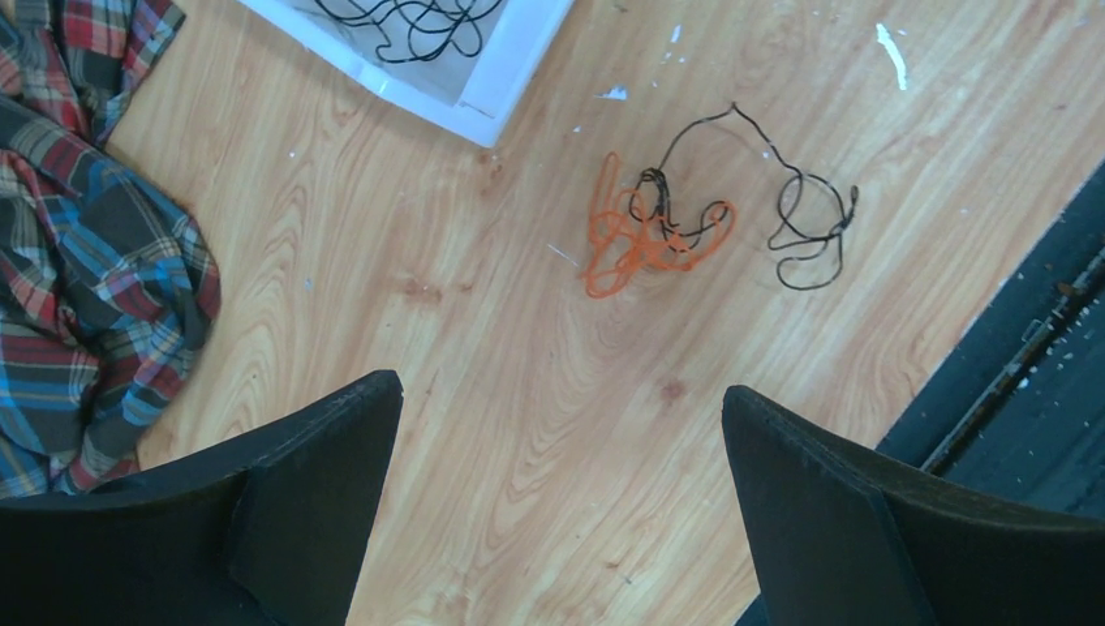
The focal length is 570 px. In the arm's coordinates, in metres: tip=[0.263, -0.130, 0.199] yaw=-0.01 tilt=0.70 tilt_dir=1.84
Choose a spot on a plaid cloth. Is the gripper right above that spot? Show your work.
Plaid cloth: at (108, 273)
Spot straight below the gripper: (638, 286)
Offset right in the picture ≈ -0.351 m
Offset up in the picture ≈ -0.003 m
Picture right, in the arm's axes = (cos(yaw), sin(yaw)) = (cos(-0.01), sin(-0.01)) = (1.000, -0.010)
Picture up, in the arm's axes = (-sin(yaw), cos(yaw)) = (0.010, 1.000)
Move = offset right * picture right + offset up * picture up = -0.351 * (1.000, -0.010) + (-0.003) * (0.010, 1.000) = (-0.351, 0.001) m
New position = tip + move = (0.263, -0.130) + (-0.351, 0.001) = (-0.088, -0.129) m
Length of the move = sqrt((-0.351)^2 + 0.001^2) = 0.351 m
Lined up (within 0.02 m)? 0.351 >= 0.02, so no
